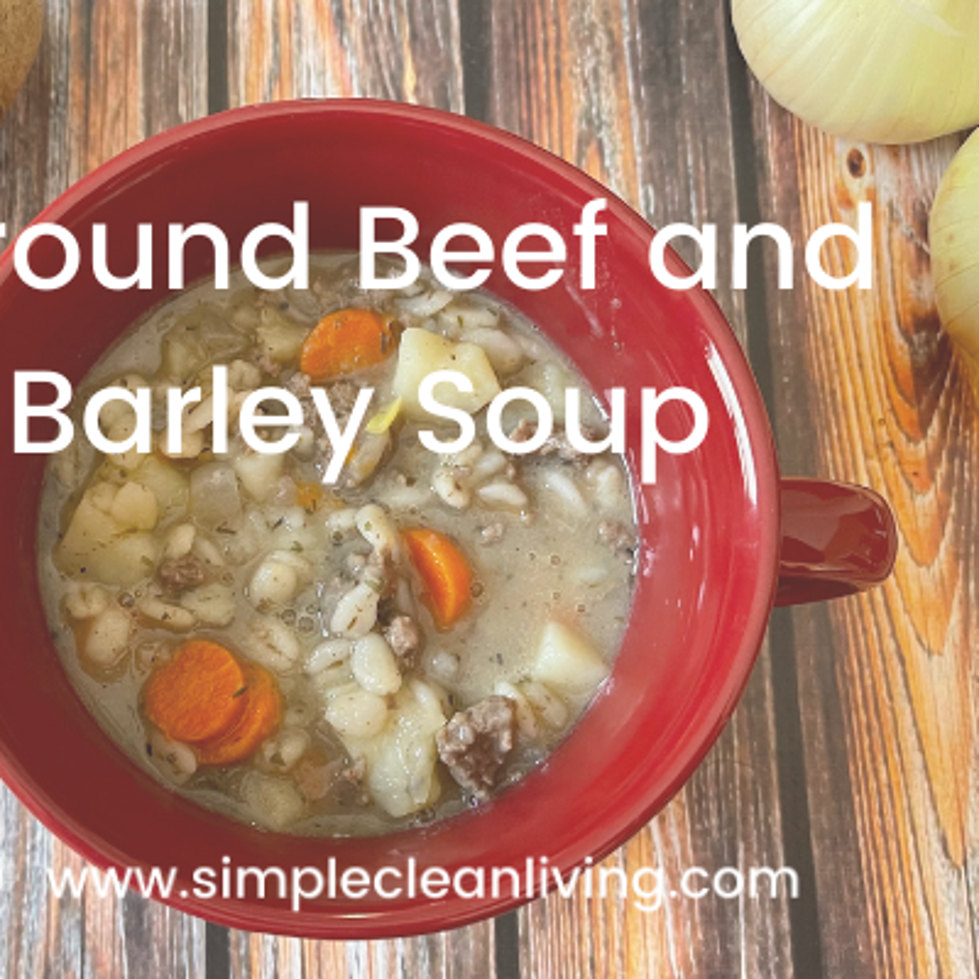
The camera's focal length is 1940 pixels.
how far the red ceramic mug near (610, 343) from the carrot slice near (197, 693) Close to 3.5in.
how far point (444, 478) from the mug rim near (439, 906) Close to 3.0in.
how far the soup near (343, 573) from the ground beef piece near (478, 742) Close to 1.4in.
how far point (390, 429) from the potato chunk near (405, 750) Close to 2.1in.
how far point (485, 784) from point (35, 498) Close to 3.4in.
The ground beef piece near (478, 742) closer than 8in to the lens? no
